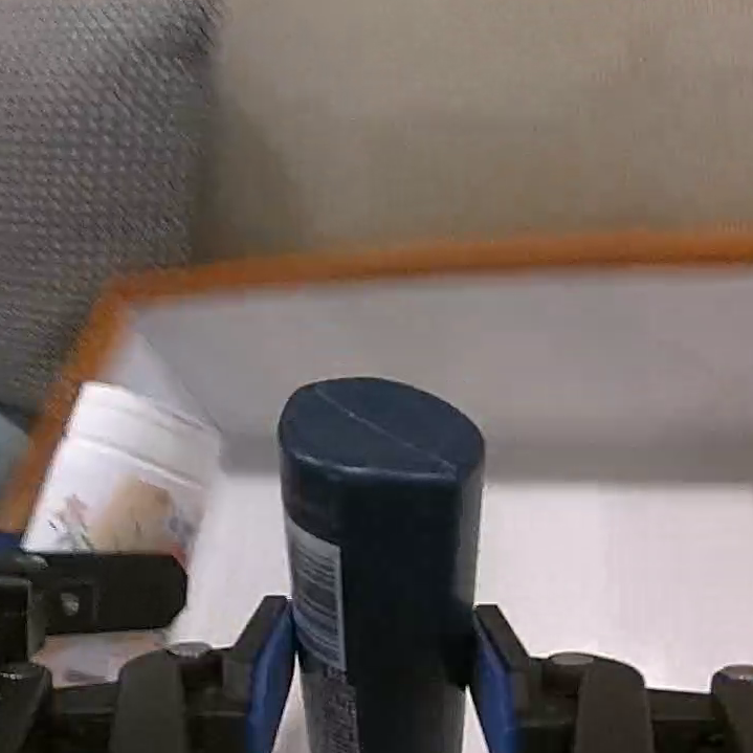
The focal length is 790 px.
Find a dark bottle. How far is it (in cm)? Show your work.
Location: (380, 566)
Edges: (291, 596), (474, 594)
Size in pixels = √((474 - 291)² + (596 - 594)²) = 183 px
True size ≈ 2.7 cm
Depth = focal length × true size / size in pixels = 790 × 2.7 / 183 = 11.7 cm
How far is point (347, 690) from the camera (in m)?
0.117
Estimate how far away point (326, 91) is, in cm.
31.1
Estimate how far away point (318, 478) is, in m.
0.103
